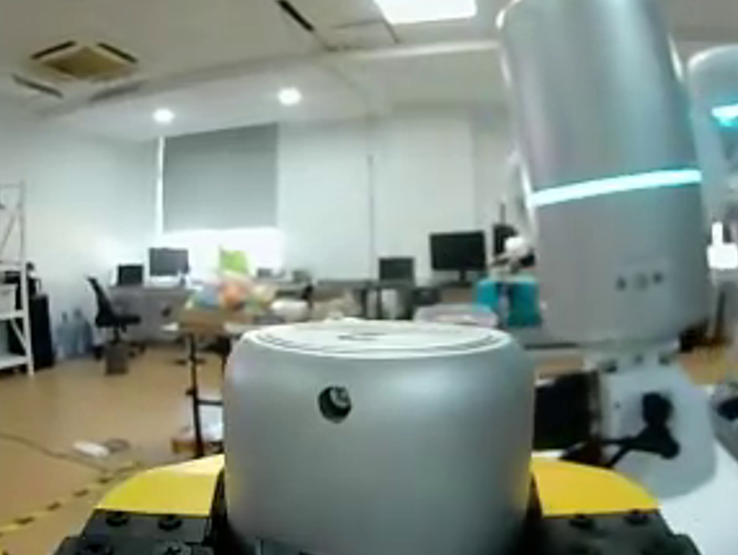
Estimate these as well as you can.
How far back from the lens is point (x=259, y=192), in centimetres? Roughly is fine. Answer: Approximately 559 centimetres.
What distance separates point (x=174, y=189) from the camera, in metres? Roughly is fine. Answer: 5.79 metres from the camera.
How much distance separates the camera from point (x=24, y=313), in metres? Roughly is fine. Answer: Roughly 4.17 metres from the viewpoint.
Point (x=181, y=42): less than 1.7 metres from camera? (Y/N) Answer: N
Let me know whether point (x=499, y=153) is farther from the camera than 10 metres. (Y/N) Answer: N
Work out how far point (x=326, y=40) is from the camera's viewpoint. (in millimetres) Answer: It's about 3793 millimetres away.
